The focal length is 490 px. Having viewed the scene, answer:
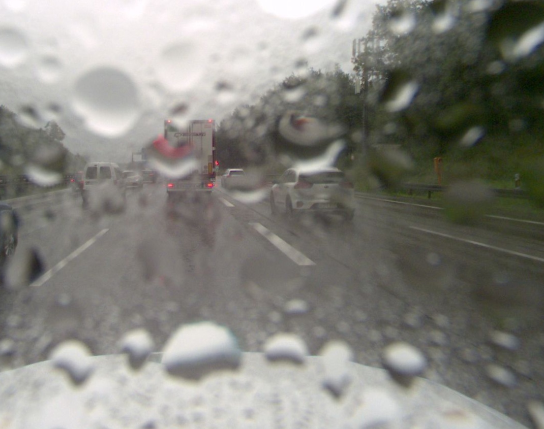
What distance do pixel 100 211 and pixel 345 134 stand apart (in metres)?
63.8

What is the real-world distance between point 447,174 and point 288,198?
1946 cm

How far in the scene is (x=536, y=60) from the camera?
27.4m

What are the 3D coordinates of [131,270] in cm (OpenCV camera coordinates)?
(-215, 84, 729)

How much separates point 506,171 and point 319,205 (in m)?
14.9

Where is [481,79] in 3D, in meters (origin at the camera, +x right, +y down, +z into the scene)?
(11.86, -7.93, 31.04)

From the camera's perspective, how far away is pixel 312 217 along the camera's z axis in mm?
13022

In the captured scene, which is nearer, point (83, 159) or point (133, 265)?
point (133, 265)

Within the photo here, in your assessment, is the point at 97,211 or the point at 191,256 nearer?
the point at 97,211

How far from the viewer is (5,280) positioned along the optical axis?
23.6ft

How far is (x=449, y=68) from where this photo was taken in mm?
28858

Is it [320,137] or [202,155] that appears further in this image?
[320,137]

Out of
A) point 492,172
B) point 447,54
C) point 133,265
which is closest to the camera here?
point 133,265

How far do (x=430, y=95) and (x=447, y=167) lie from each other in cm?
972

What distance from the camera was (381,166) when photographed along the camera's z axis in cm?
4004

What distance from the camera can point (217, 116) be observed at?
24.5 meters

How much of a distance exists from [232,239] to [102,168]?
730 centimetres

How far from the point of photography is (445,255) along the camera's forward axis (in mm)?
9046

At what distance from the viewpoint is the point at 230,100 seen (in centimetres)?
2439

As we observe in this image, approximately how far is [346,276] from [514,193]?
359 inches

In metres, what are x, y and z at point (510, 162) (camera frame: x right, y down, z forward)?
(10.60, -2.50, 25.03)

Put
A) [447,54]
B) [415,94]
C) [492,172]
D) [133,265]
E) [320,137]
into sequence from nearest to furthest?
[133,265], [492,172], [447,54], [415,94], [320,137]

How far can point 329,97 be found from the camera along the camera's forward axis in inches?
2864
